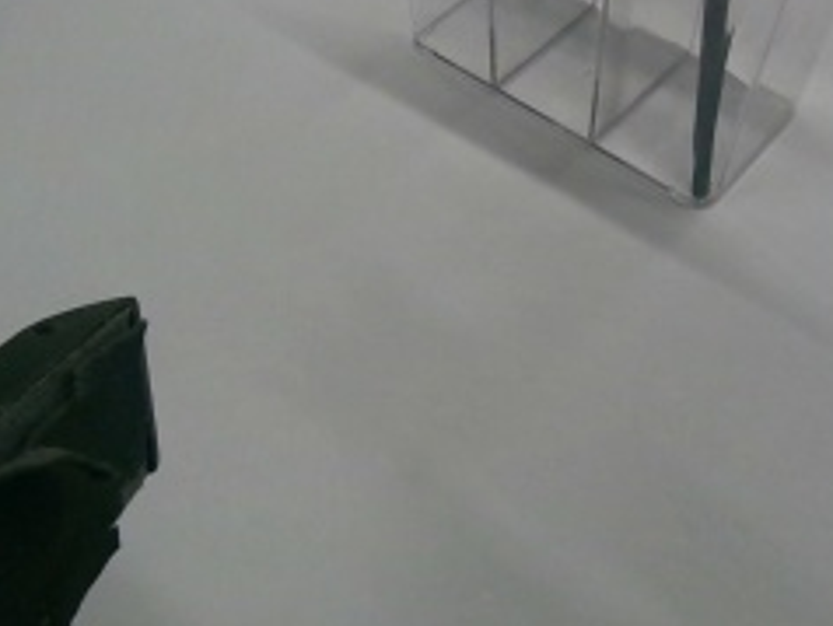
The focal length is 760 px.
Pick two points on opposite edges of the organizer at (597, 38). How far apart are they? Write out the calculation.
Physical size ≈ 13.3 cm
Opposite edges: (414, 38), (820, 38)
Size in the image = 820 - 414 = 406 px
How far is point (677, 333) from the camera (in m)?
0.21
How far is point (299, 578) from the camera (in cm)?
18.2
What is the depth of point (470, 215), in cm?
23.6
